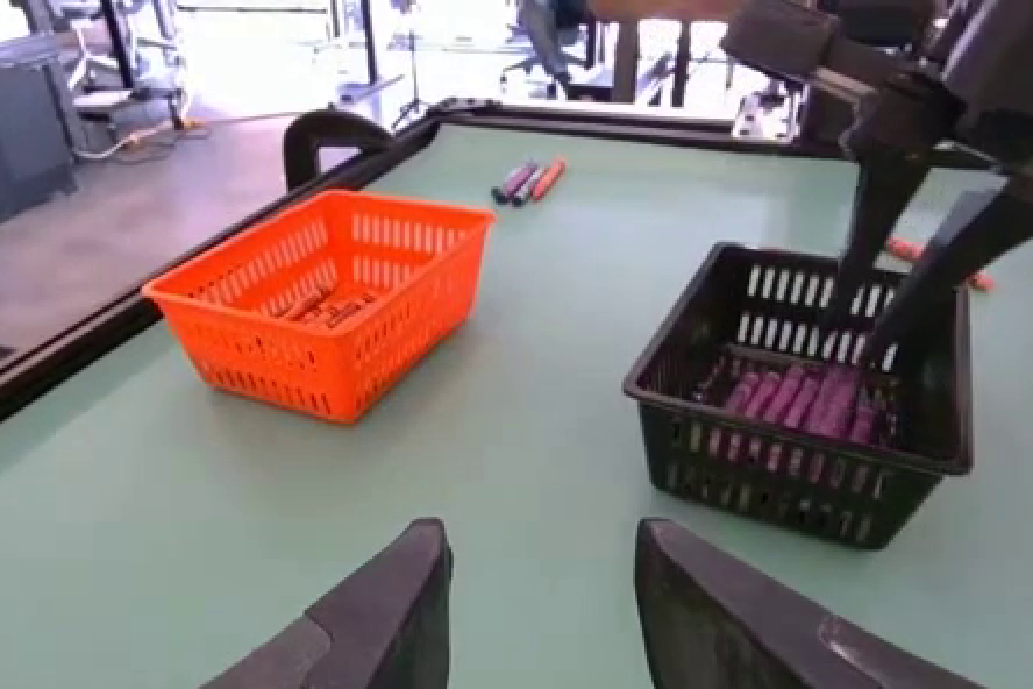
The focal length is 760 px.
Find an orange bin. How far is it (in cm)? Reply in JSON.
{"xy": [322, 306], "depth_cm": 45.7}
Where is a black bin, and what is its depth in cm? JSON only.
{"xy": [792, 476], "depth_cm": 28.0}
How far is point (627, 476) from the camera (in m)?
0.33
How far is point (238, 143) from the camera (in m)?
3.35
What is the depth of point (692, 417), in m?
0.28
